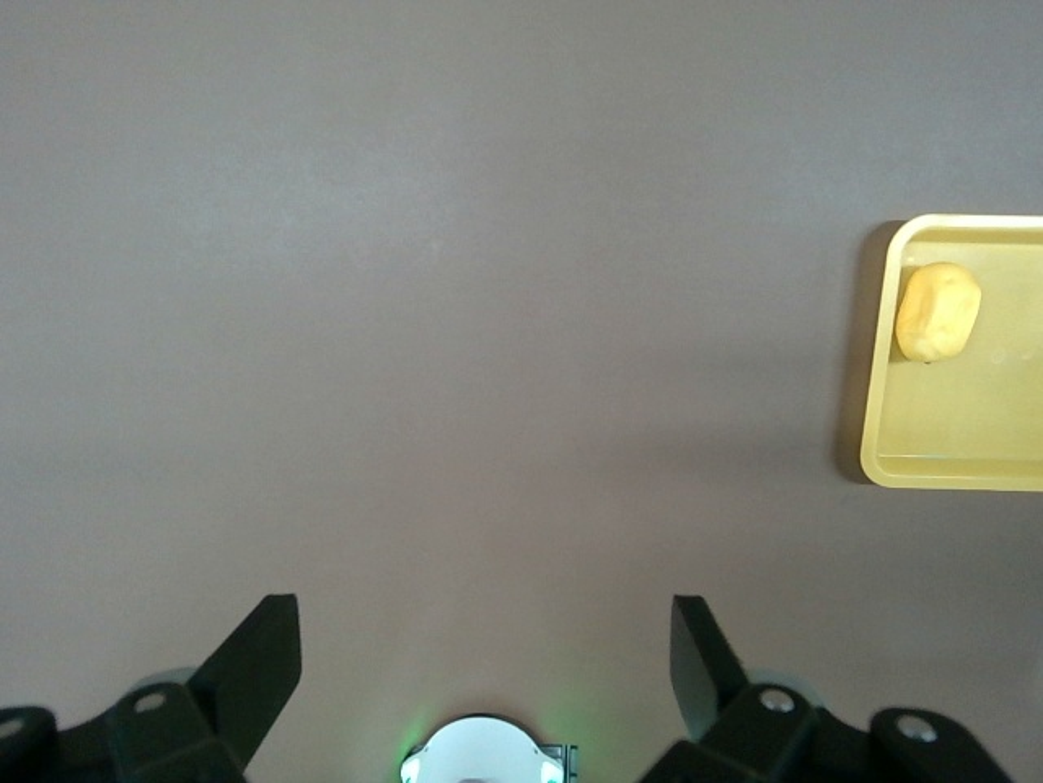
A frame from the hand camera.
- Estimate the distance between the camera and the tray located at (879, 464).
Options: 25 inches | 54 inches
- 25 inches
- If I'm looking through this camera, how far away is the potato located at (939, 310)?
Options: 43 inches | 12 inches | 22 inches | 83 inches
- 22 inches
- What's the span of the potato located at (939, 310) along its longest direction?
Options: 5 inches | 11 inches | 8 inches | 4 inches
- 4 inches
